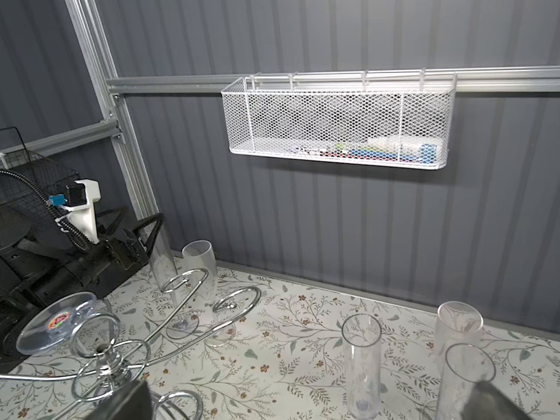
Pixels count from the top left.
**How far is it, along the gripper's heading, from the fingertips to the spot at (58, 321)? In cm, please. Round it.**
18

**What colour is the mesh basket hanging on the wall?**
White

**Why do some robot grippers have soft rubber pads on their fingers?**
Soft rubber pads add grip and help avoid damaging delicate objects.

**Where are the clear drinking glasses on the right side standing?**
They are standing on the table surface with the floral pattern.

**how far is the spot at (58, 321) off the gripper centerline, left or right? In cm, please. Round it. Positive means right.**
-24

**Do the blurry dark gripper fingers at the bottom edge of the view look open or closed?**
Open

